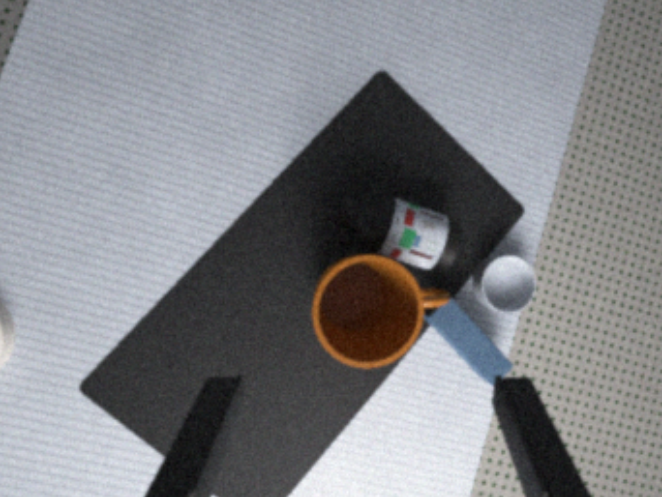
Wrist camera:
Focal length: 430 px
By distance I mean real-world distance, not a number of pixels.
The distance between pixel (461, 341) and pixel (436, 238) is 11.1 cm.
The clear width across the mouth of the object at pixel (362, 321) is 8.4 cm.
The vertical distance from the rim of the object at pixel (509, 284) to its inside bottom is 2.4 cm.
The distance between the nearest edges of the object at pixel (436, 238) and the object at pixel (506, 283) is 4.7 cm.
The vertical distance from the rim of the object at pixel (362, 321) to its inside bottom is 10.0 cm.
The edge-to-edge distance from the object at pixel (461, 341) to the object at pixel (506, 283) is 2.8 cm.
